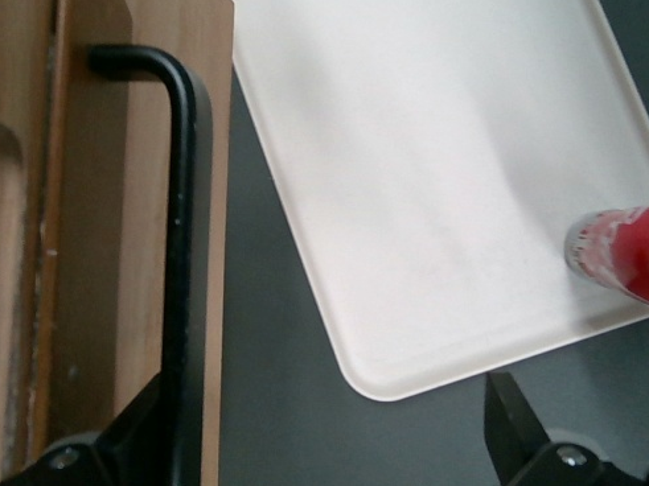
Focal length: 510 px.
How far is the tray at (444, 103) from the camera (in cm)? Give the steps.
Real size ≈ 27.5 cm
Edge pixels: (275, 179), (622, 58)
Apparent size = √((622 − 275)² + (179 − 58)²) = 367 px
Distance = focal length × real size ÷ apparent size = 510 × 27.5 ÷ 367 = 38.2 cm
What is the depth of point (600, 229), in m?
0.301
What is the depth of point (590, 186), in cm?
37.1
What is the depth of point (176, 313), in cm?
12.4
